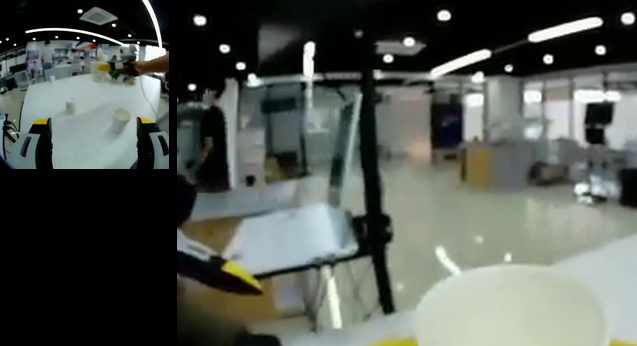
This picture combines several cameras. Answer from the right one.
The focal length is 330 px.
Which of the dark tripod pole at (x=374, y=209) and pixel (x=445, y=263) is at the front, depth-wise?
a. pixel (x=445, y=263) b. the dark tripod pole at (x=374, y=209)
b

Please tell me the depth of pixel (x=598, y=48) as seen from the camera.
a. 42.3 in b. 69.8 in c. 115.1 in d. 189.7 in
d

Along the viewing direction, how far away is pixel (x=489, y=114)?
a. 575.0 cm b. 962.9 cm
a

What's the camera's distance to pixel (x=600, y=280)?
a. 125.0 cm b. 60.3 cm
b

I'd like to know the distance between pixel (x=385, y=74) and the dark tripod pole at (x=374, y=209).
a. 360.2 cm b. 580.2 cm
b

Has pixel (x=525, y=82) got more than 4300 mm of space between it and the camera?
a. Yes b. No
a

